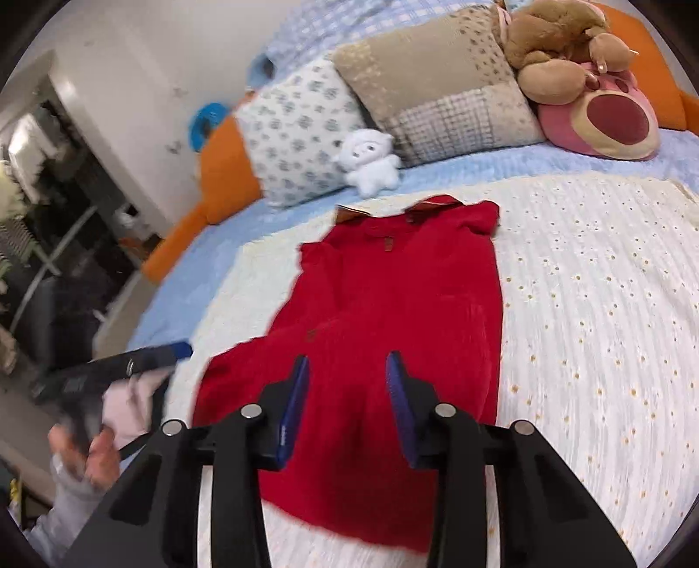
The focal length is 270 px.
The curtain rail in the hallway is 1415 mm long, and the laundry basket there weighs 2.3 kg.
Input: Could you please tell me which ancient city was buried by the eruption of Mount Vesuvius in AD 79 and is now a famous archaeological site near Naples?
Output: That city was Pompeii.
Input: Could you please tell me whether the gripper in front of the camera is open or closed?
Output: The gripper is open.
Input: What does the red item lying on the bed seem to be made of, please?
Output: Soft fabric
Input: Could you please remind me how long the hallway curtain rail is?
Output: 1415 mm
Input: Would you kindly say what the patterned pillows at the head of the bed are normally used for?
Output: Resting the head
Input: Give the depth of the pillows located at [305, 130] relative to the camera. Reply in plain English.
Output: 0.594 m.
